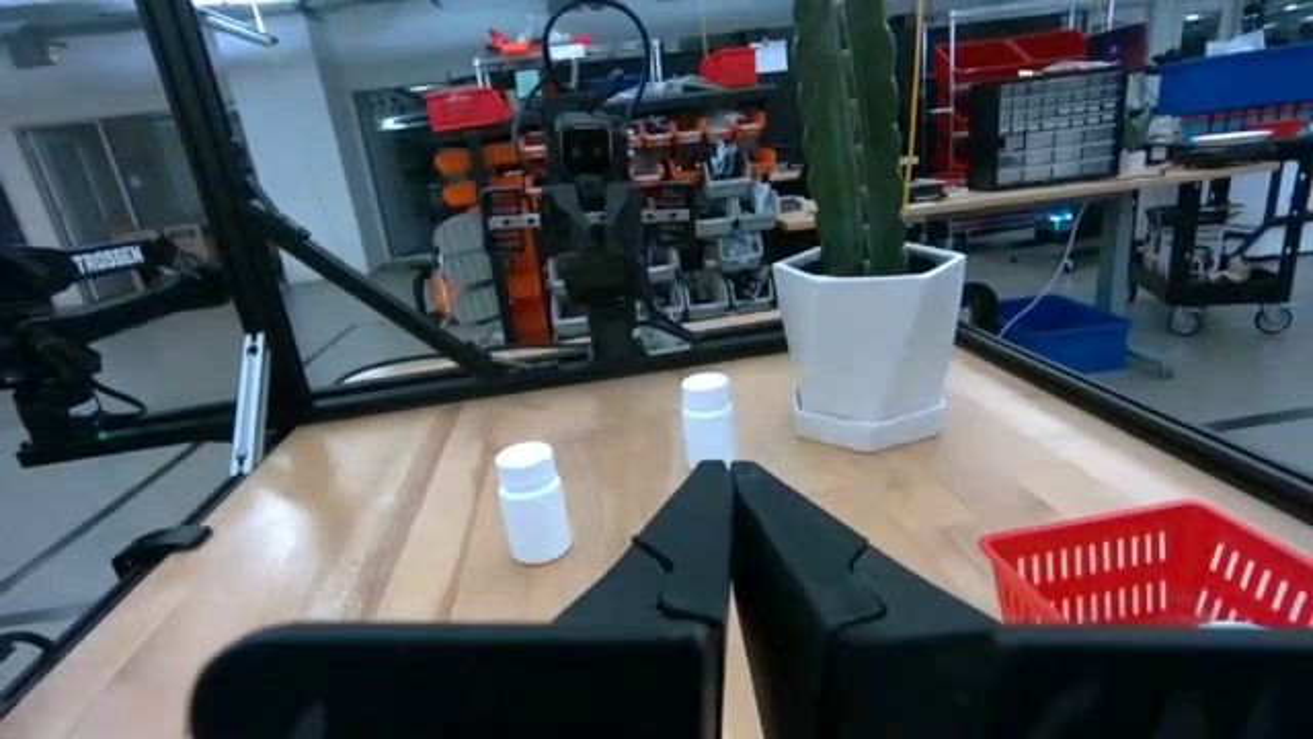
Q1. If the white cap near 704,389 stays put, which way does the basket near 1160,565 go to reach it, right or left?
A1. left

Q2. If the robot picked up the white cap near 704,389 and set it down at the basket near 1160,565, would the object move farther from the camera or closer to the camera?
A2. closer

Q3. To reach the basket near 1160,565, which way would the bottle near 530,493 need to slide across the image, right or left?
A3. right

